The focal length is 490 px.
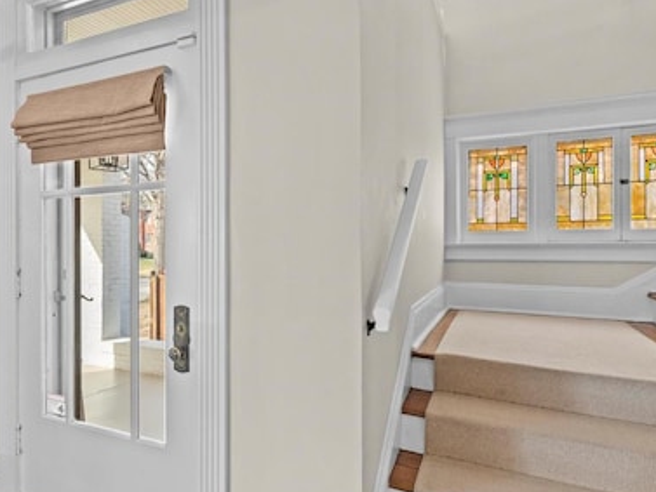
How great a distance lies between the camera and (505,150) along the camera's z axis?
13.8ft

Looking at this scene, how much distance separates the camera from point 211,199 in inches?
68.8

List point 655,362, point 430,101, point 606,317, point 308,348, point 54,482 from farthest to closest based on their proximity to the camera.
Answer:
point 606,317 > point 430,101 > point 655,362 > point 54,482 > point 308,348

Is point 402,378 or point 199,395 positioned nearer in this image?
point 199,395

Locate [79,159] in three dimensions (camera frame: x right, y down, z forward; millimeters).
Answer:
(-1046, -367, 1908)

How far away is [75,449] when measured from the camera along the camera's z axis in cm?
201

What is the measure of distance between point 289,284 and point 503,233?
2.95 meters

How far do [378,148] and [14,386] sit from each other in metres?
1.96

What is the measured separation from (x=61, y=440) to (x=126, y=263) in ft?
2.87

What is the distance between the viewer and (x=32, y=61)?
2.06 meters

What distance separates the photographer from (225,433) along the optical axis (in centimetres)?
173

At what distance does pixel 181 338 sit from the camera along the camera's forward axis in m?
1.79

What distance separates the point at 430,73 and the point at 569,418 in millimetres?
2086

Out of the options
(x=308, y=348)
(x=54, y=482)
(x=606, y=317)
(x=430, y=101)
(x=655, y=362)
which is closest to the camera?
(x=308, y=348)

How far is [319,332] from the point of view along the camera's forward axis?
1.62 meters

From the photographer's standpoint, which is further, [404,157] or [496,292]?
[496,292]

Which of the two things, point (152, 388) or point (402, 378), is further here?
point (402, 378)

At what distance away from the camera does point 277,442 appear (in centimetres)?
167

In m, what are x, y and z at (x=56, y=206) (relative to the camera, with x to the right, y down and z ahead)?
(-1.26, -0.19, 2.09)

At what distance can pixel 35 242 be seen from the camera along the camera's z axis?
81.8 inches

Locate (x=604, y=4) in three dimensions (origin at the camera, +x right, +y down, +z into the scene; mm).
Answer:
(1914, -1726, 3891)

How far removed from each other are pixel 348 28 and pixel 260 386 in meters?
1.22

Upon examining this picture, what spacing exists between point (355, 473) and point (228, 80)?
138 cm
